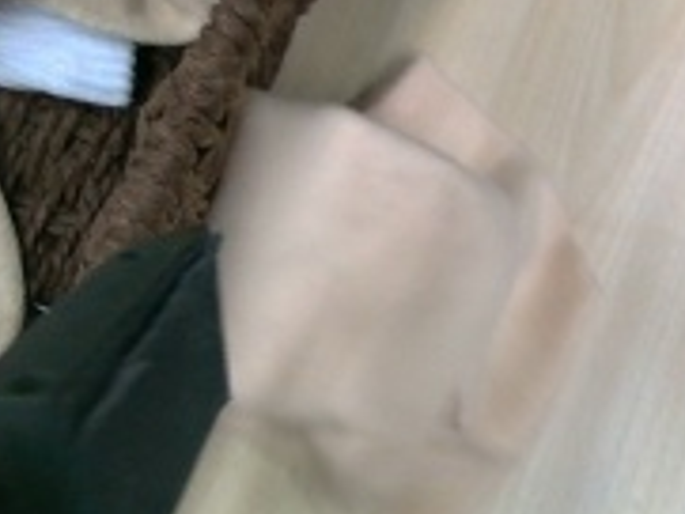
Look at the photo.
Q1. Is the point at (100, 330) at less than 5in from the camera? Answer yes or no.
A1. Yes

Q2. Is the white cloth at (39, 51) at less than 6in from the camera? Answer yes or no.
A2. No

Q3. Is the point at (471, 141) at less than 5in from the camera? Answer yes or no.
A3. No

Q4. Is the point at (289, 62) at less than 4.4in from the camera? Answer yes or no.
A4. No

